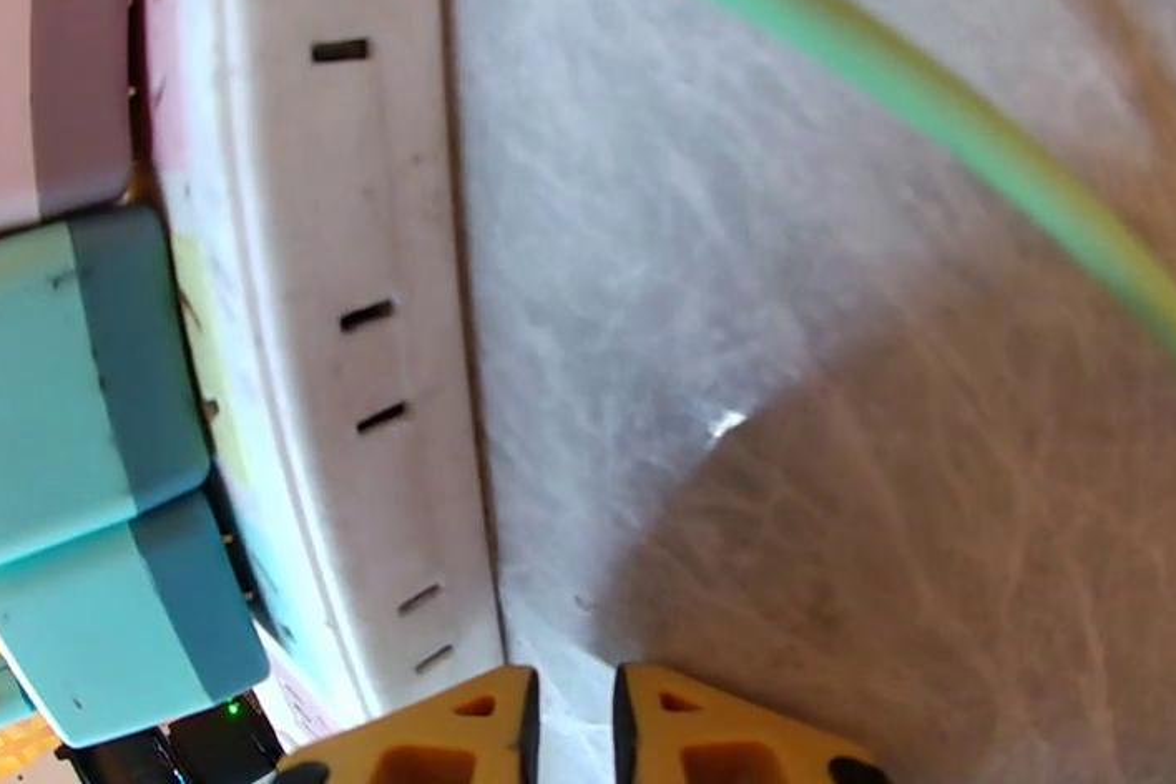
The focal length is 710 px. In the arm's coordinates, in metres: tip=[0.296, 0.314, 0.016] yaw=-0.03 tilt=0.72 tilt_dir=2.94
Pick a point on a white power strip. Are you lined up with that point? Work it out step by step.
White power strip: at (369, 190)
Where the gripper would land if lowered straight down: (611, 645)
Gap right in the picture ≈ -0.023 m
Gap up in the picture ≈ 0.065 m
Picture right, in the arm's axes = (cos(yaw), sin(yaw)) = (cos(-0.03), sin(-0.03)) = (1.000, -0.030)
Picture up, in the arm's axes = (-sin(yaw), cos(yaw)) = (0.030, 1.000)
Move = gap right * picture right + gap up * picture up = -0.023 * (1.000, -0.030) + 0.065 * (0.030, 1.000) = (-0.021, 0.066) m
Goal = tip + move = (0.296, 0.314) + (-0.021, 0.066) = (0.275, 0.380) m
Distance to move = sqrt((-0.021)^2 + 0.066^2) = 0.069 m
Lined up (within 0.02 m)? 0.069 >= 0.02, so no
